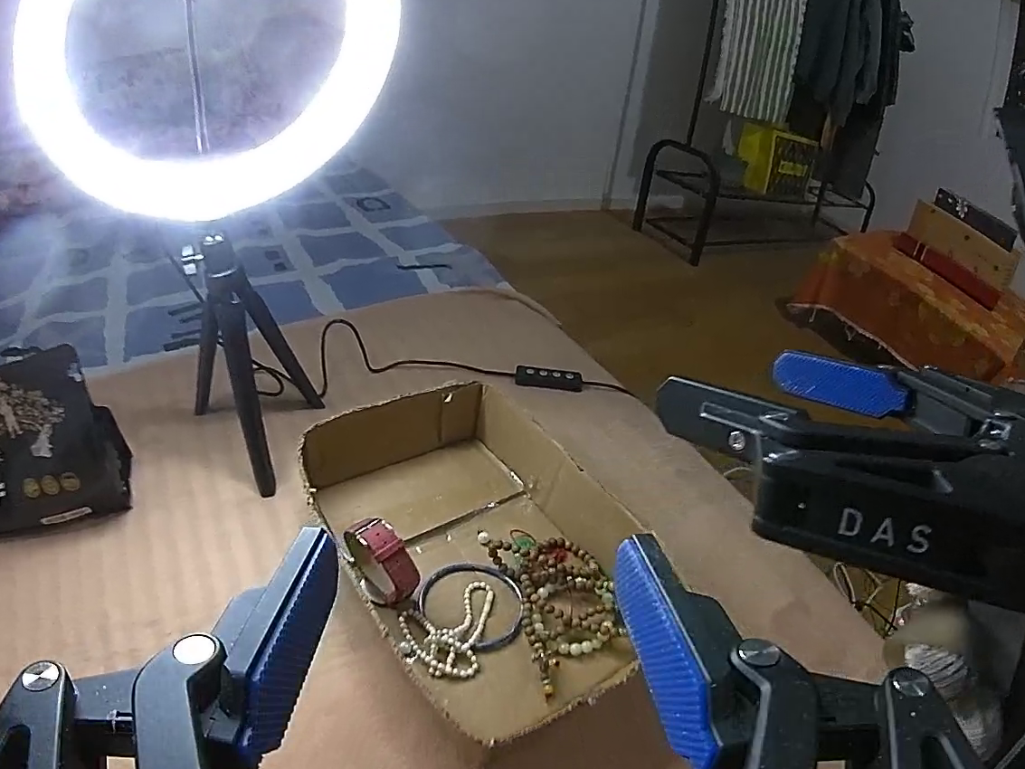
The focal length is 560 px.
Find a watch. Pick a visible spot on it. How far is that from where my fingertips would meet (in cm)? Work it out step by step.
Where the fingertips would meet: pixel (471, 544), depth ≈ 13.1 cm
Watch: pixel (387, 569), depth ≈ 31.6 cm
Forward = object depth - fingertip depth = 31.6 - 13.1 = 18.5 cm
Right of the fingertips ≈ -5.0 cm
Down from the fingertips ≈ 6.6 cm
Distance = sqrt(forward^2 + right^2 + down^2) = sqrt(18.5^2 + (-5.0)^2 + 6.6^2) = 20.3 cm
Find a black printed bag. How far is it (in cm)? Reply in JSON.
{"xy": [10, 446], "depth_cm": 31.4}
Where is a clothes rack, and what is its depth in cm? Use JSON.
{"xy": [704, 185], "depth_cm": 175.5}
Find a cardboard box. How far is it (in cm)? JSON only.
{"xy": [448, 462], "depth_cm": 46.0}
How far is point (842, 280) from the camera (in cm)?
133.6
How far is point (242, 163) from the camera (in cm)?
32.3
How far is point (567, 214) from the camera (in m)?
2.027
